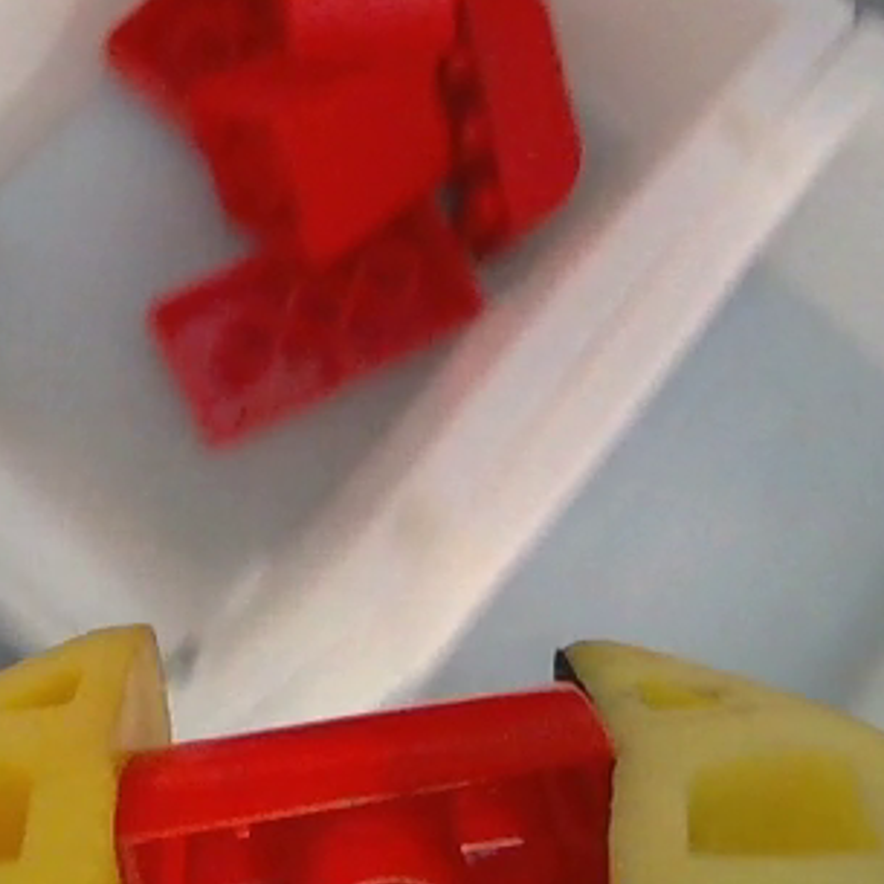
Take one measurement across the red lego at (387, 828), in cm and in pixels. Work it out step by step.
Physical size ≈ 2.8 cm
Edges: (117, 828), (607, 828)
Size in pixels = 607 - 117 = 490 px
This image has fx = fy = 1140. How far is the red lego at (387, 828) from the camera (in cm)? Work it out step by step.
Depth = focal length · physical size / size in pixels = 1140 · 2.8 / 490 = 6.5 cm
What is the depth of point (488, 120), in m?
0.236
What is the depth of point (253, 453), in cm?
24.5
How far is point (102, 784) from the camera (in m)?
0.068
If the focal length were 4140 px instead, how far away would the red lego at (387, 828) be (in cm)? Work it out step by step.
Depth = focal length · physical size / size in pixels = 4140 · 2.8 / 490 = 23.7 cm
